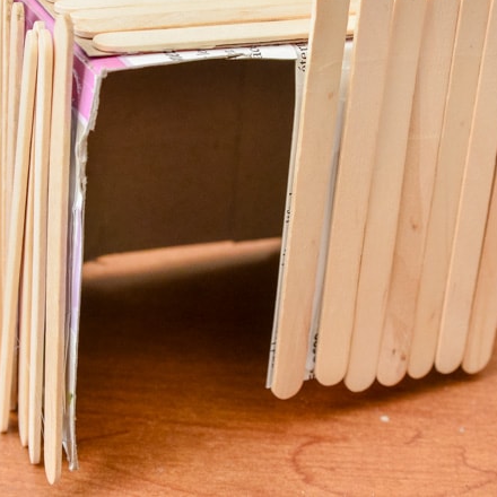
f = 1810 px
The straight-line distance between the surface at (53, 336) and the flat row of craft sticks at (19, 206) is 33 millimeters.
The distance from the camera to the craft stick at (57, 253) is 426 millimeters.
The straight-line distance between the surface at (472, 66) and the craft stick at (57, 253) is 112 millimeters.
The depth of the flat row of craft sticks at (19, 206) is 441 millimeters.
